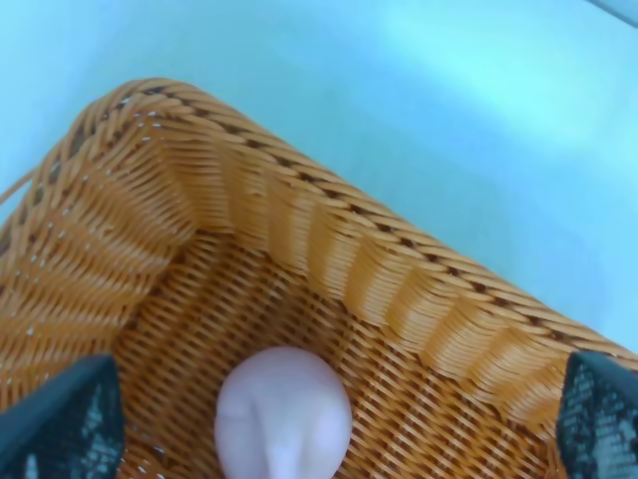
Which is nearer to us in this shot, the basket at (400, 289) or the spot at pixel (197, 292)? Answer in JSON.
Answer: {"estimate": "basket at (400, 289)"}
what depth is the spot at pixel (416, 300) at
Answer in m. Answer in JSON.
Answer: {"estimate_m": 0.260}
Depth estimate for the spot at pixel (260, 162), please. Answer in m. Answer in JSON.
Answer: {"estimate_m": 0.235}
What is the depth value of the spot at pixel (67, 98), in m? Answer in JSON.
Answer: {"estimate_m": 0.331}
